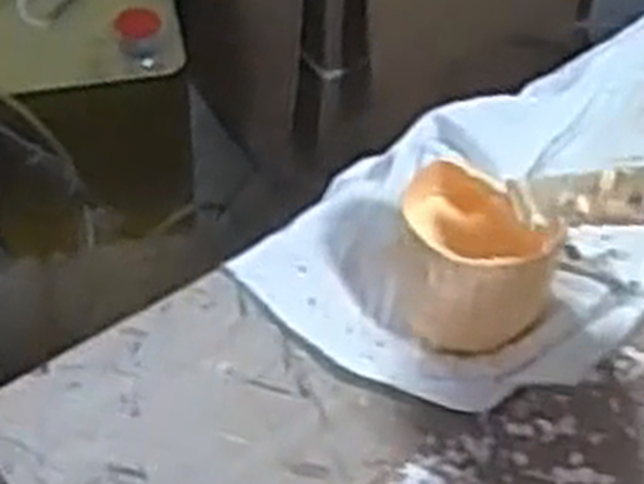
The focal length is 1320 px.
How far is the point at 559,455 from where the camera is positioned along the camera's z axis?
491mm

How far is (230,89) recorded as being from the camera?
1.54m

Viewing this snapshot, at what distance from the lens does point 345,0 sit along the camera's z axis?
138.7 centimetres

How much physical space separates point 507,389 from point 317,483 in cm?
8.0

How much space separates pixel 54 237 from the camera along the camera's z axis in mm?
1709

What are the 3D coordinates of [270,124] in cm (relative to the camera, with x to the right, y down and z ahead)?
(-5.9, -13.5, 151.5)

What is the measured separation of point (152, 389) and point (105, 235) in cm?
92.3

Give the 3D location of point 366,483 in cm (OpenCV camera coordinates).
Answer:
(1.6, 8.8, 48.4)

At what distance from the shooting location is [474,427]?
49.9cm

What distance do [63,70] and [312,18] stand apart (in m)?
0.32

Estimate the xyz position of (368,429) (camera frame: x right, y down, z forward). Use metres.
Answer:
(0.017, 0.070, 0.498)

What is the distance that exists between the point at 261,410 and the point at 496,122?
17.3 centimetres

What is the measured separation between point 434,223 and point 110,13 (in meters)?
1.10

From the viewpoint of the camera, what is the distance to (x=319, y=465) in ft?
1.61

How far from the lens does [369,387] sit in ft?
1.66

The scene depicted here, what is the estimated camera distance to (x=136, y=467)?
487mm

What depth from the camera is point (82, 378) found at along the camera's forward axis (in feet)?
1.66
